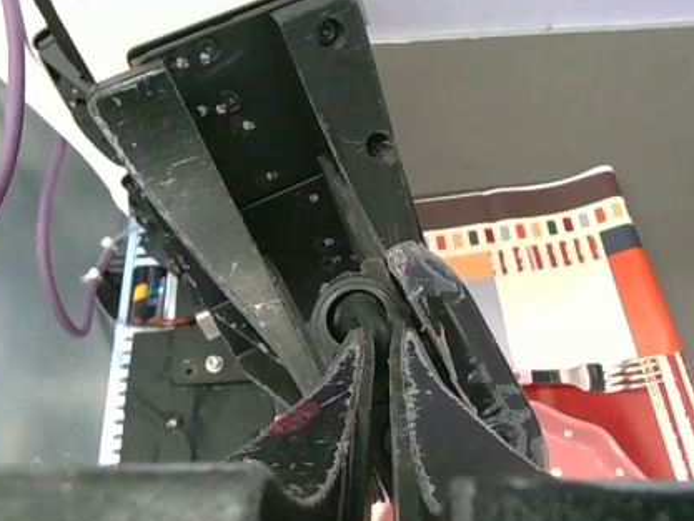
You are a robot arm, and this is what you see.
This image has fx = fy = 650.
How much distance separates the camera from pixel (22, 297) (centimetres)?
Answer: Roughly 56.3 centimetres
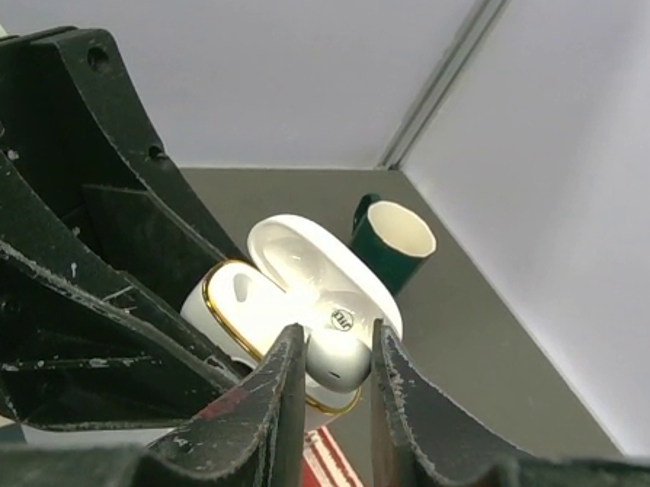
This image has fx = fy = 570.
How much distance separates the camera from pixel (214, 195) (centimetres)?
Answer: Roughly 70.1 centimetres
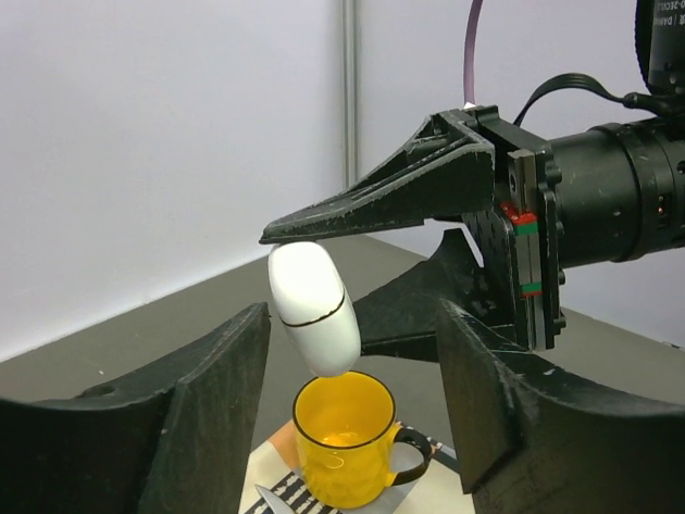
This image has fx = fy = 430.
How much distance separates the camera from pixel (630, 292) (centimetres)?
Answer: Roughly 62.9 centimetres
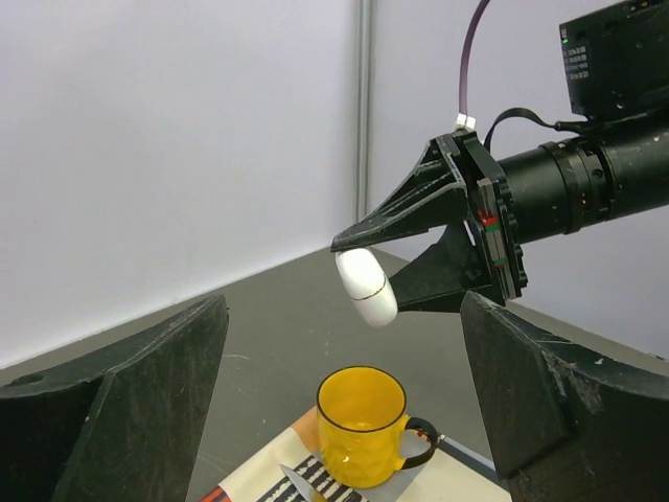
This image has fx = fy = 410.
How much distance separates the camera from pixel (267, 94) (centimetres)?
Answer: Roughly 76.5 centimetres
